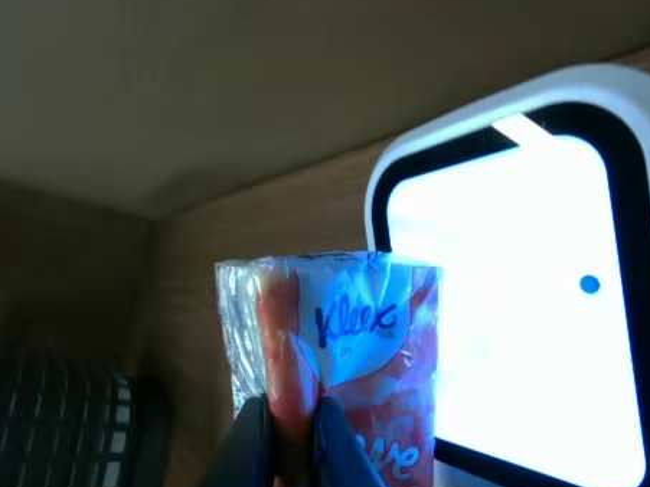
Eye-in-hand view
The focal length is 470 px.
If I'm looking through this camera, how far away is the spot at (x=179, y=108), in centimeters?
The spot at (x=179, y=108) sits about 31.5 centimeters away.
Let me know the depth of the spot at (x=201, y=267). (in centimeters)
About 52.5 centimeters from the camera.
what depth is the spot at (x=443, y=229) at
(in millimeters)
The spot at (x=443, y=229) sits about 123 millimeters away.
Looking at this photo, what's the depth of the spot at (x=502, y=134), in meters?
Estimated at 0.109 meters.
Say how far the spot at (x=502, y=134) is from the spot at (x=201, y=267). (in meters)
Around 0.457 meters, point to point.
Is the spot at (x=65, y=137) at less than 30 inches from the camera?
yes
